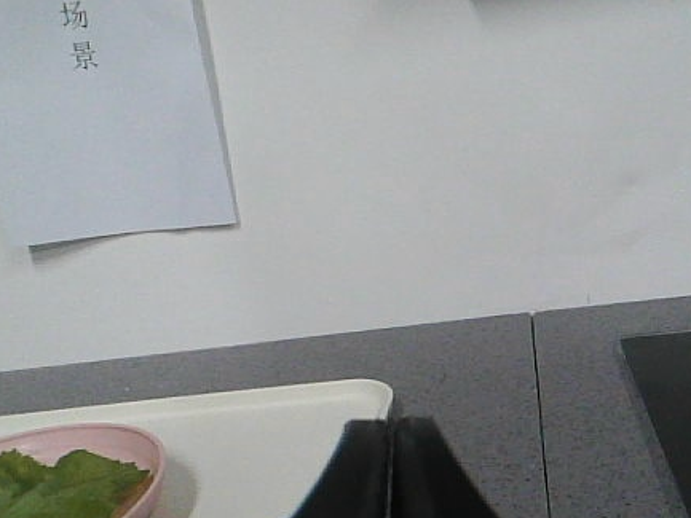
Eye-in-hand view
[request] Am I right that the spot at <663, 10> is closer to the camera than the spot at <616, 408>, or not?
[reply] No.
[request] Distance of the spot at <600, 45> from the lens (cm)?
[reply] Roughly 61.8 centimeters.
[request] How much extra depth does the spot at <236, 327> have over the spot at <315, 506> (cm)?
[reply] I'd say 64.9 centimeters.
